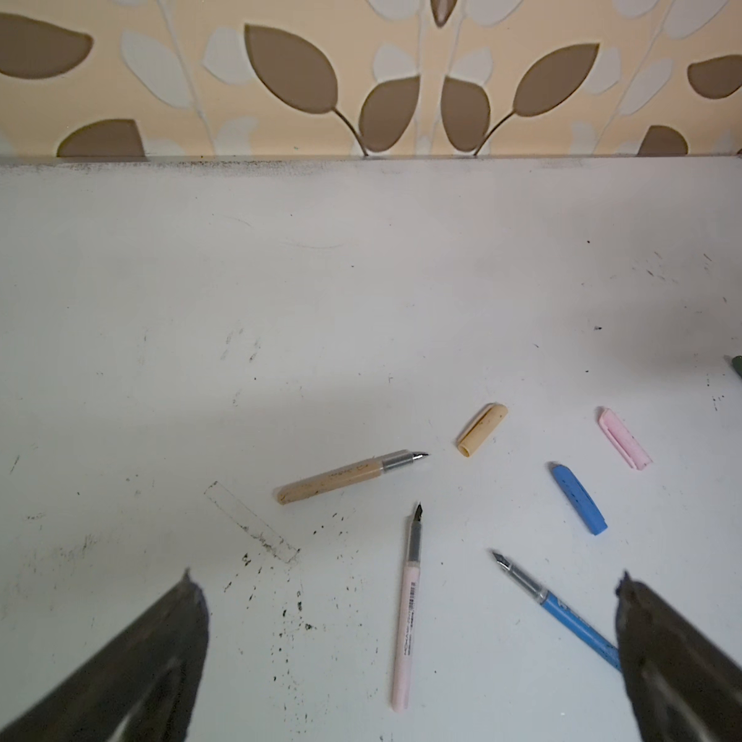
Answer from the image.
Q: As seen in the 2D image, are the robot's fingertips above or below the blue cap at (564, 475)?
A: Below.
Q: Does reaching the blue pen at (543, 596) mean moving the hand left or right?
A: Right.
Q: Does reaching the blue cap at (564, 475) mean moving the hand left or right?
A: Right.
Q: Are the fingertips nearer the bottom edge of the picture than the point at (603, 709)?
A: No.
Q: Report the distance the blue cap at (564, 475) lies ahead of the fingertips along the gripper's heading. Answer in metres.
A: 0.214 metres.
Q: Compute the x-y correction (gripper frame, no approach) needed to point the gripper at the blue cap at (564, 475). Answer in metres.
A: Right by 0.131 metres / down by 0.144 metres.
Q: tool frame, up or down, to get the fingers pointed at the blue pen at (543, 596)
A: Down.
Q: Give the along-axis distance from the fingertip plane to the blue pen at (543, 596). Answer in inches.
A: 5.5 inches.
